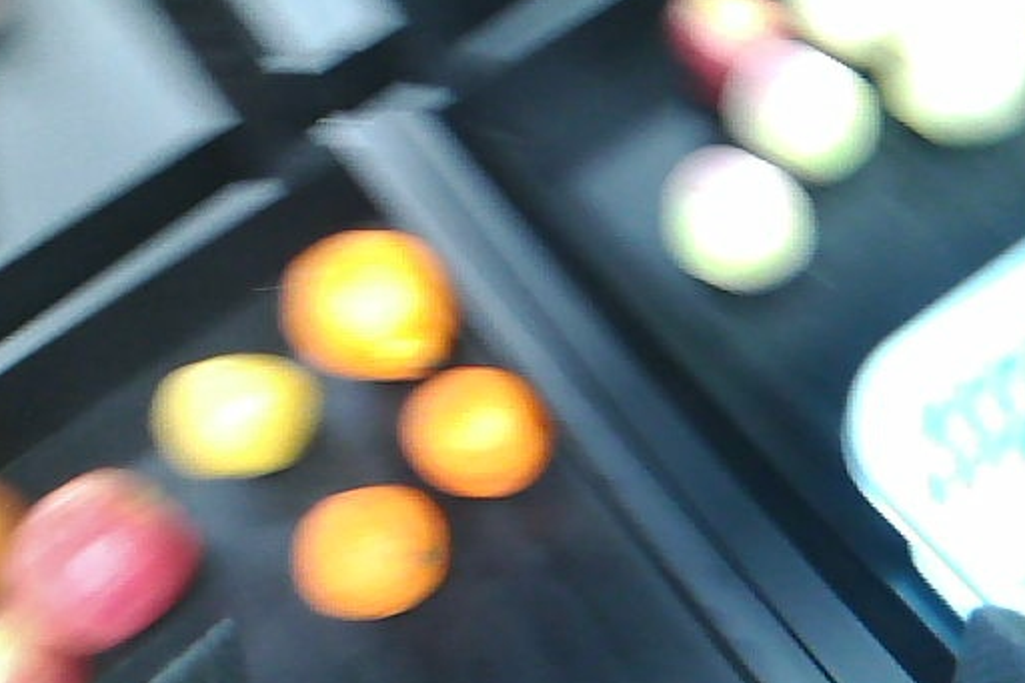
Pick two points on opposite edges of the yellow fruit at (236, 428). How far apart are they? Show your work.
True size ≈ 7.5 cm
Opposite edges: (236, 355), (236, 477)
Size in the image = 477 − 355 = 122 px
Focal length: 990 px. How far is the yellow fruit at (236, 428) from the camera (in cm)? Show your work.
Distance from the camera = focal length × true size ÷ size in the image = 990 × 7.5 ÷ 122 = 60.9 cm
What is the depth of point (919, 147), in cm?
64.4
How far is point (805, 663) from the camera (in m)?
0.432
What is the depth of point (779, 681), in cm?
43.2
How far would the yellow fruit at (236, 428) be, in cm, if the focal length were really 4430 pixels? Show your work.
Distance from the camera = focal length × true size ÷ size in the image = 4430 × 7.5 ÷ 122 = 272.3 cm
